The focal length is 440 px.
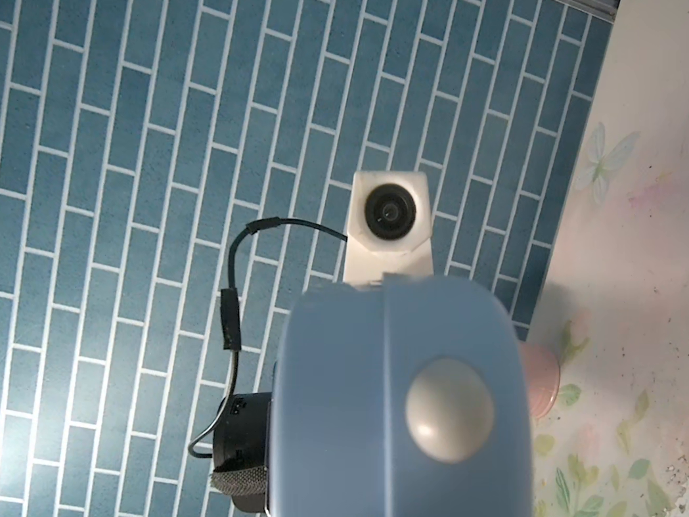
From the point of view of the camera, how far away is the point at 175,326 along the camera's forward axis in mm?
641

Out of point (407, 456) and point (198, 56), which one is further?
point (198, 56)

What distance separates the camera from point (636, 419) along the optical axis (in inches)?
14.74

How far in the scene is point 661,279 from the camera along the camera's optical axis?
0.389m

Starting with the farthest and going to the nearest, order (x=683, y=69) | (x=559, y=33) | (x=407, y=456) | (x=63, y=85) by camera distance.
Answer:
(x=559, y=33)
(x=63, y=85)
(x=683, y=69)
(x=407, y=456)

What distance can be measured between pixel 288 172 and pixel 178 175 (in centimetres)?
14.2

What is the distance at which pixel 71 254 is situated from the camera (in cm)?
62.7

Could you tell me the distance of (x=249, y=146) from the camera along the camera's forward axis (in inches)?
25.00

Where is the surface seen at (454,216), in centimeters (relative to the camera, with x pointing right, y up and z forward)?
(17.0, 5.6, 66.7)

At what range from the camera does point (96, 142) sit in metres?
0.621

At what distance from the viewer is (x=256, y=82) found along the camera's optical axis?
0.631 metres

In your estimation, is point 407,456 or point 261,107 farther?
point 261,107

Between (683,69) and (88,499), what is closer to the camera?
(683,69)

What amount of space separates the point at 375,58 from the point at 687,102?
38.2 centimetres

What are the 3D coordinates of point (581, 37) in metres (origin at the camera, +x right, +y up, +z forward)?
(0.353, 0.302, 0.658)

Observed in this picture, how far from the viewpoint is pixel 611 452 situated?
15.48 inches

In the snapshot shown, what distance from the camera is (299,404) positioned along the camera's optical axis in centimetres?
6.5

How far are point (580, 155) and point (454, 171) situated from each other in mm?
173

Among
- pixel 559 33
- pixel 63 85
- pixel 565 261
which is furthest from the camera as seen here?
pixel 559 33

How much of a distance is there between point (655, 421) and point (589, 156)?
1.112 ft

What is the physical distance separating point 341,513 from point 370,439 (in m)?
0.010

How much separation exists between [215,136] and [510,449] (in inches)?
24.63

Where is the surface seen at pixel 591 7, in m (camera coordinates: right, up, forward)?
(0.359, 0.334, 0.645)
